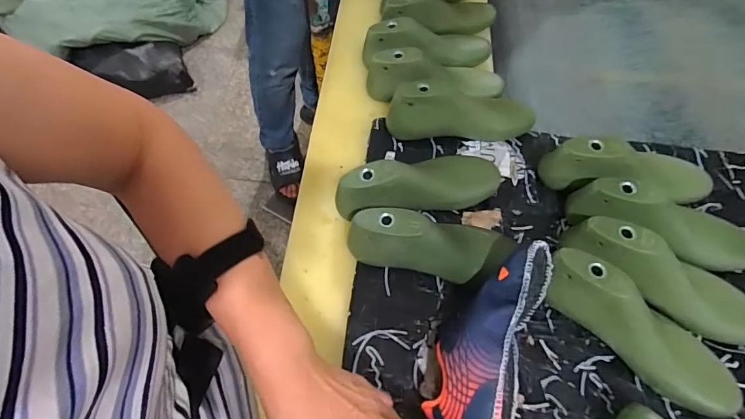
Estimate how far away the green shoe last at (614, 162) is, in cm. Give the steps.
Edges: (537, 166), (713, 184)
True size ≈ 21.7 cm
Size in pixels = √((713 − 537)² + (184 − 166)²) = 177 px
Focal length ≈ 440 px
Depth = focal length × true size ÷ size in pixels = 440 × 21.7 ÷ 177 = 53.9 cm
